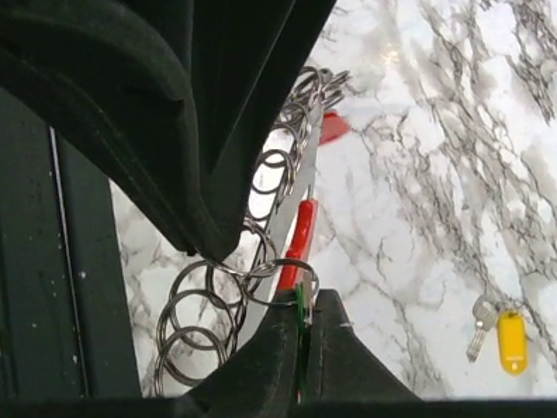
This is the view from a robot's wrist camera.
The z-distance from the camera to pixel (x=463, y=113) is 46.5 cm.
From the lens, pixel (x=470, y=0) is about 49.3 cm away.
Pixel (x=342, y=270) appears at a camera distance of 42.4 cm.
The distance separating pixel (x=80, y=123) and pixel (x=467, y=247) is roughly 39.3 cm.
Pixel (x=80, y=123) sits 9.2 cm from the camera.
